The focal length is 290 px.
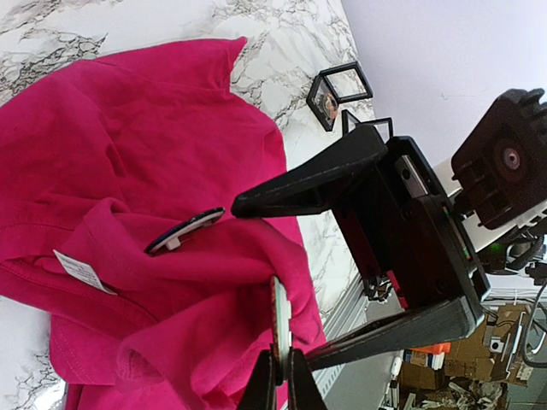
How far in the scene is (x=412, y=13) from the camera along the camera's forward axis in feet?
1.705

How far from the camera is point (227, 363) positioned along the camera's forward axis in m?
0.100

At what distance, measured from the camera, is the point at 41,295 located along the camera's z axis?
131 millimetres

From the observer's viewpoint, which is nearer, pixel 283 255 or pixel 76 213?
pixel 283 255

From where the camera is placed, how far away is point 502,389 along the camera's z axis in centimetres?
209.4

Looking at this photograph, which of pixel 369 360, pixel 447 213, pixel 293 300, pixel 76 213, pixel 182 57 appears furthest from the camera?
pixel 369 360

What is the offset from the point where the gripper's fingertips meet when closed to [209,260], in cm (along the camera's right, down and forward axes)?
(-2.8, -3.4, 1.6)

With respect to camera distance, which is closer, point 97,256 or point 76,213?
point 97,256

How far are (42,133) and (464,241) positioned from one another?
25.2 cm

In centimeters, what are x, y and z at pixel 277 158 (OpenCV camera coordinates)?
(-0.2, -6.0, 32.8)

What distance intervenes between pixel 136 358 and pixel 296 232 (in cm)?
27.6

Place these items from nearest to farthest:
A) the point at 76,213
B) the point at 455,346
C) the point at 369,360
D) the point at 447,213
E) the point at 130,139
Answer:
the point at 447,213 < the point at 76,213 < the point at 130,139 < the point at 369,360 < the point at 455,346

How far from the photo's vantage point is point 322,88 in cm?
43.6

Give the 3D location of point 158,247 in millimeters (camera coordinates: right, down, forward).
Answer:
(-52, 16, 116)

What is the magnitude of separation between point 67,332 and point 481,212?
23.4cm

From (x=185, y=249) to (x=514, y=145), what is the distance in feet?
0.441

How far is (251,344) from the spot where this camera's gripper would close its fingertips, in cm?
1.8

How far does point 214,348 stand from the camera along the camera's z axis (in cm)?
9.9

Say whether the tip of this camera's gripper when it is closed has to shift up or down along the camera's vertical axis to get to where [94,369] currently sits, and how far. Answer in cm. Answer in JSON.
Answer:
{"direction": "down", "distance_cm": 4.9}

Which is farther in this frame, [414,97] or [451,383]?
[451,383]

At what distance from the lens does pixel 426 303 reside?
129mm

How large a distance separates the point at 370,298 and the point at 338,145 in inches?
20.03

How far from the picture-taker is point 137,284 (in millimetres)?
120

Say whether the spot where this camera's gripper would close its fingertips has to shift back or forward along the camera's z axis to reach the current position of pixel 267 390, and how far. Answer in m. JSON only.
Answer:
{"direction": "back", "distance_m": 0.027}

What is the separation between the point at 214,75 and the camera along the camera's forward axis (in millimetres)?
247

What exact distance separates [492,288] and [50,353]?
964mm

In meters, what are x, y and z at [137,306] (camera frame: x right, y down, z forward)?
(-0.074, 0.050, 0.133)
